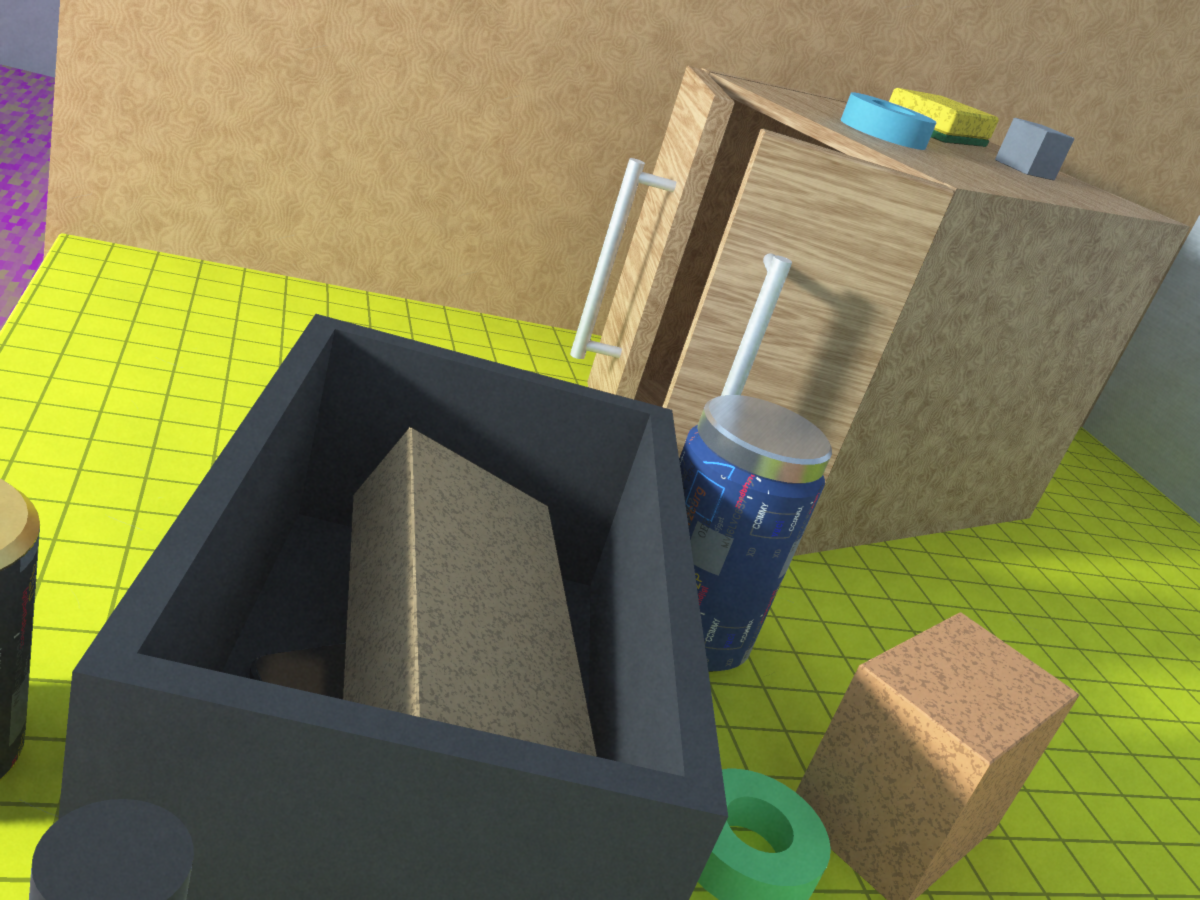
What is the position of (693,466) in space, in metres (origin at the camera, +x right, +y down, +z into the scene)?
(0.048, 0.009, 0.564)

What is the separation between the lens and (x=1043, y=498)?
3.232 feet

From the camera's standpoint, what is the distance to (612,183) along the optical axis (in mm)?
949

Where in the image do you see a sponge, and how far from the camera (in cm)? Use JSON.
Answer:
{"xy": [949, 117], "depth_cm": 83.0}

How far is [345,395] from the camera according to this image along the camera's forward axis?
588mm

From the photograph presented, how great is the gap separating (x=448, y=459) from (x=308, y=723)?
0.237 meters

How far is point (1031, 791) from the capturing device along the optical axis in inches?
23.54

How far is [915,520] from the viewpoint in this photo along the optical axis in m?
0.825

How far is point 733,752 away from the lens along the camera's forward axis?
55.4cm

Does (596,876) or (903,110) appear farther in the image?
(903,110)

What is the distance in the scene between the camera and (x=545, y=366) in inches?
36.19

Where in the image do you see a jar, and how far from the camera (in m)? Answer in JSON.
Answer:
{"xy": [746, 513], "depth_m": 0.552}

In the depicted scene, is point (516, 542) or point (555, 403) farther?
point (555, 403)

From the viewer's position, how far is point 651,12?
884 mm

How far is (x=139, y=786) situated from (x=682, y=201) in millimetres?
512

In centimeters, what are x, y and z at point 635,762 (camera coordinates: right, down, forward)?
(1.4, 12.0, 42.0)

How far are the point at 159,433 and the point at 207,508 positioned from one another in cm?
28.7

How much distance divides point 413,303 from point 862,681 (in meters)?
0.594

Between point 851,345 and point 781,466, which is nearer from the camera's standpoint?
point 781,466
